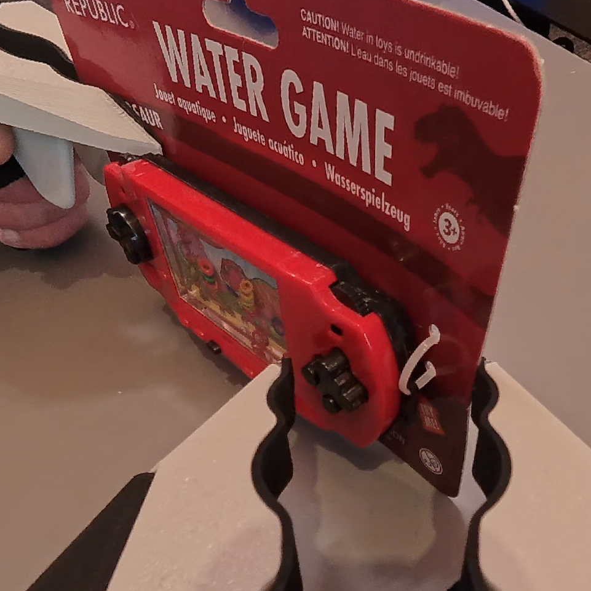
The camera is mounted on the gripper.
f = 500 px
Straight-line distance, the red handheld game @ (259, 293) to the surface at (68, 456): 137mm.
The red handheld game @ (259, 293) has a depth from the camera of 164mm.
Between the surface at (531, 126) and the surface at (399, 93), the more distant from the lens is the surface at (399, 93).
